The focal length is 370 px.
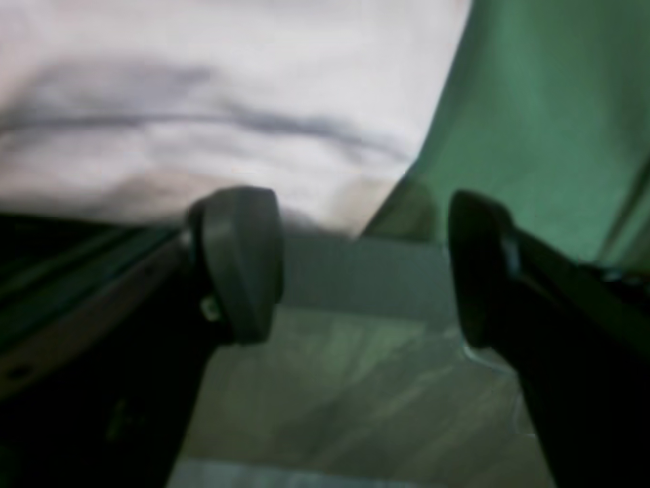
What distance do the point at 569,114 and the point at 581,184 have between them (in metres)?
0.023

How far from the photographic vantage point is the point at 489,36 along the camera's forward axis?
3.95 inches

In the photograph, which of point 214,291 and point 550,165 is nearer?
point 214,291

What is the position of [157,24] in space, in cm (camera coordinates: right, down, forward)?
(-4.5, -5.9, 10.5)

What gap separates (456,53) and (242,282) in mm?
86

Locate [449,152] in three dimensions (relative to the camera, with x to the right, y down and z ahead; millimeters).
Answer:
(39, -28, 112)

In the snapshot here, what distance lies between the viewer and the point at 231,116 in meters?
0.110

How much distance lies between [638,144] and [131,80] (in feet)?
0.494

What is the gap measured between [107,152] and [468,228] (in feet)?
0.357

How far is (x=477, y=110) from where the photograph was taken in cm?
10.7

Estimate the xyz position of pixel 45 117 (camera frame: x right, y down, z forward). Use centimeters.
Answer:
(-8.2, -3.7, 11.7)

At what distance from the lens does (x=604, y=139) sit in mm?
106

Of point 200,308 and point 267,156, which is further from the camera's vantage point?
point 267,156

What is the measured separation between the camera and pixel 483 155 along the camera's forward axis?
111 mm

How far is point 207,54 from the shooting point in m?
0.104

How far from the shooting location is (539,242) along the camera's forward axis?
8.1 cm

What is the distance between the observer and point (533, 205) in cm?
11.5

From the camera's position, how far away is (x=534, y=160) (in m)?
0.110

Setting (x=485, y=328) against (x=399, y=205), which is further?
(x=399, y=205)

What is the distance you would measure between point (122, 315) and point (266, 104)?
0.221 feet
